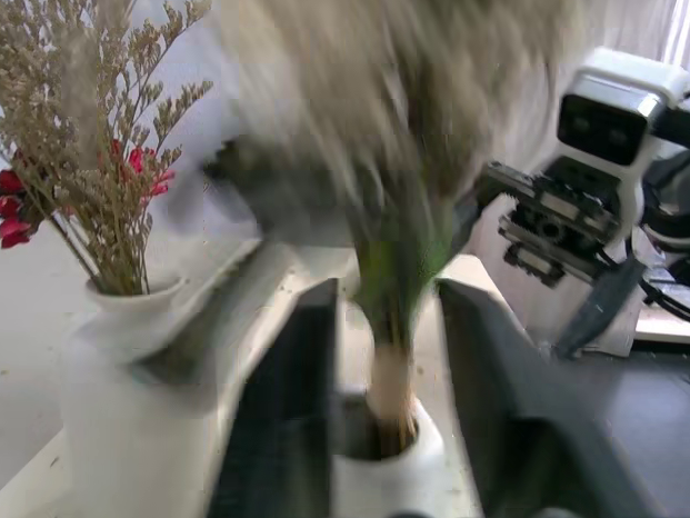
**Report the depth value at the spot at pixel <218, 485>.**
5.8 cm

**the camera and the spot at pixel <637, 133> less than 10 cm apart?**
no

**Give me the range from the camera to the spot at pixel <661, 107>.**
18.8 cm

